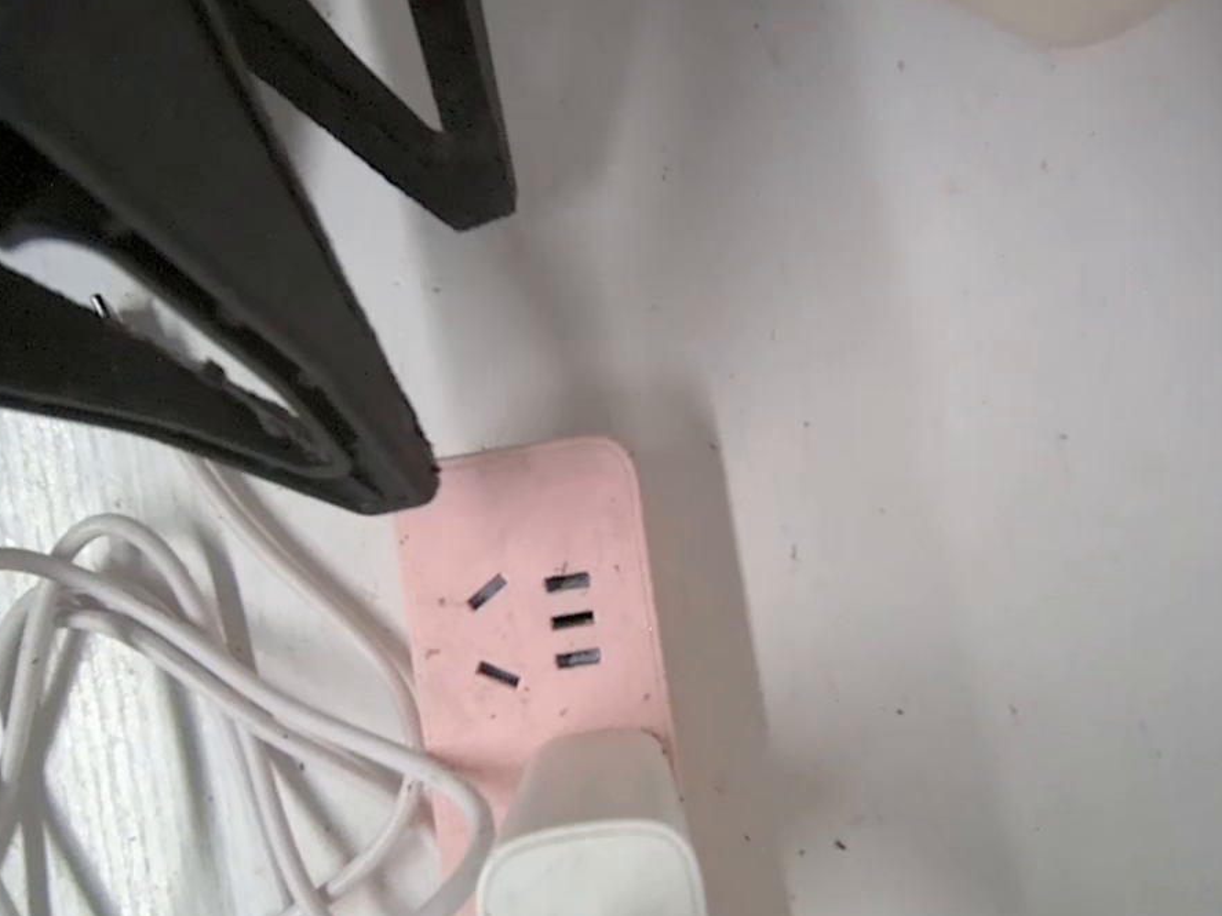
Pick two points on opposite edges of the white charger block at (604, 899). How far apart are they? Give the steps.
Actual span ≈ 2.4 cm
Edge pixels: (478, 910), (703, 891)
Span in the image = √((703 − 478)² + (910 − 891)²) = 226 px
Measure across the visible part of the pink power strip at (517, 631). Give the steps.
Actual span ≈ 4.1 cm
Edge pixels: (413, 647), (655, 612)
Span in the image = √((655 − 413)² + (647 − 612)²) = 245 px
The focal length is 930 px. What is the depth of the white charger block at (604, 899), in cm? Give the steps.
Distance from the camera = focal length × actual span / span in the image = 930 × 2.4 / 226 = 9.9 cm
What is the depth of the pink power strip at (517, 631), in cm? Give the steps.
Distance from the camera = focal length × actual span / span in the image = 930 × 4.1 / 245 = 15.6 cm
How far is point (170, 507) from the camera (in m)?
0.183
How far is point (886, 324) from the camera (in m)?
0.181
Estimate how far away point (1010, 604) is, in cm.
18.2
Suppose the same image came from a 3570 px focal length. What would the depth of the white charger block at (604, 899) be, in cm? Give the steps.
Distance from the camera = focal length × actual span / span in the image = 3570 × 2.4 / 226 = 37.9 cm
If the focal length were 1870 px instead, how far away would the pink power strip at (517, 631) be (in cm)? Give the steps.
Distance from the camera = focal length × actual span / span in the image = 1870 × 4.1 / 245 = 31.3 cm
